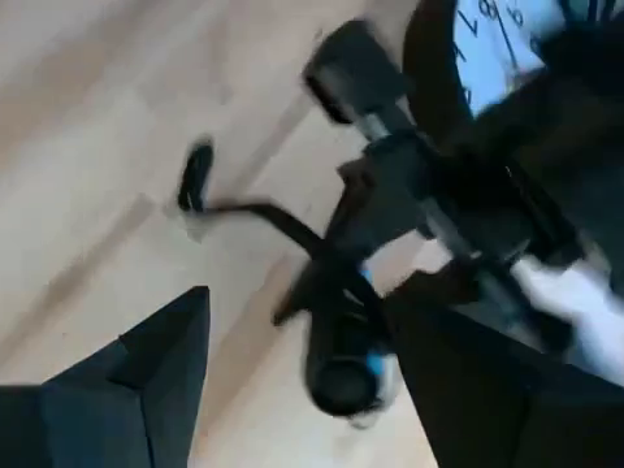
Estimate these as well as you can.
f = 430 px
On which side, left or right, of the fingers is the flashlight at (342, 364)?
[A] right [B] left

[A] right

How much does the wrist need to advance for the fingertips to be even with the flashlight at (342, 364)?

0.012 metres

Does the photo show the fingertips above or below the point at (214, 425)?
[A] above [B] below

[A] above

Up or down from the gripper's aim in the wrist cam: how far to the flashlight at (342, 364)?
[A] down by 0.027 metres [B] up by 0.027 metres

[A] down by 0.027 metres

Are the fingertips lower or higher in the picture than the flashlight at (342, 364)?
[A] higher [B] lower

[A] higher

